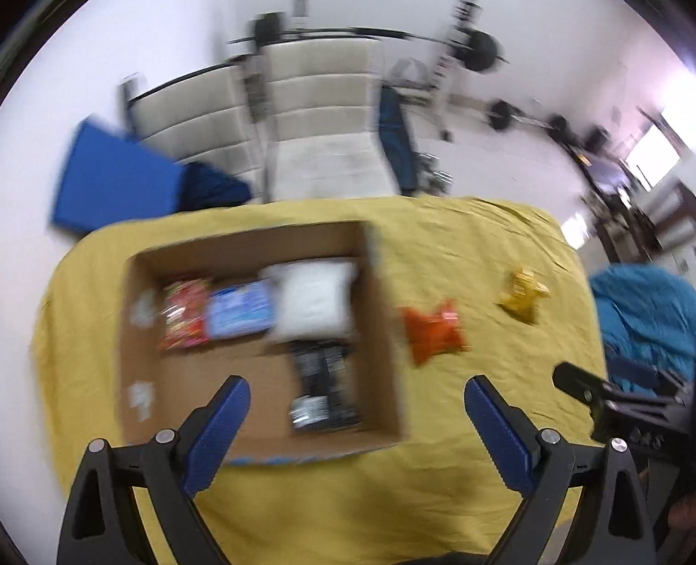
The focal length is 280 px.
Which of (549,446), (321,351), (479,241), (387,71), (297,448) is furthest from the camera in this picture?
(387,71)

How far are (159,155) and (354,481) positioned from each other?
0.963 m

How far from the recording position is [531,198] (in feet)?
5.262

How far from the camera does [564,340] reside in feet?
1.363

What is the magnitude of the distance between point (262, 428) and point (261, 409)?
27 millimetres

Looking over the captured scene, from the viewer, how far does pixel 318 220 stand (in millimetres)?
475

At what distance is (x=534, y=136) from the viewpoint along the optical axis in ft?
6.611

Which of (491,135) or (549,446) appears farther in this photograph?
(491,135)

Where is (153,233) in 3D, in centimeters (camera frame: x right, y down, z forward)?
(-38.2, -10.1, 44.9)

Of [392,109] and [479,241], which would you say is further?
[392,109]

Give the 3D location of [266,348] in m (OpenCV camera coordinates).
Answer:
(-0.118, 0.094, 0.387)

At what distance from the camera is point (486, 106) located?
6.201ft

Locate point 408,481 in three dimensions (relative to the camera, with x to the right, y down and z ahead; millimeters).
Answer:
(86, 286, 322)

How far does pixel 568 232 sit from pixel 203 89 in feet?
7.286

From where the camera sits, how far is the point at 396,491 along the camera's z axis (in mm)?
315

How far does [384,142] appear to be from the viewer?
1417 mm

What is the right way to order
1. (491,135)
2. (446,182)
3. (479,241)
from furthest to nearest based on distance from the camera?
(491,135) > (446,182) > (479,241)

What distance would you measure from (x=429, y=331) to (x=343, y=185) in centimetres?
68.1

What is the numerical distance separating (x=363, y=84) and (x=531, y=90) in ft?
6.655

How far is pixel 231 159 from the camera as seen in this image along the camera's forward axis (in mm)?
840

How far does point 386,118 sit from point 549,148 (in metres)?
1.806

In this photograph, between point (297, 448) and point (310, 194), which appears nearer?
point (297, 448)

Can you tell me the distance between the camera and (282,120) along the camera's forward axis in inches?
35.22
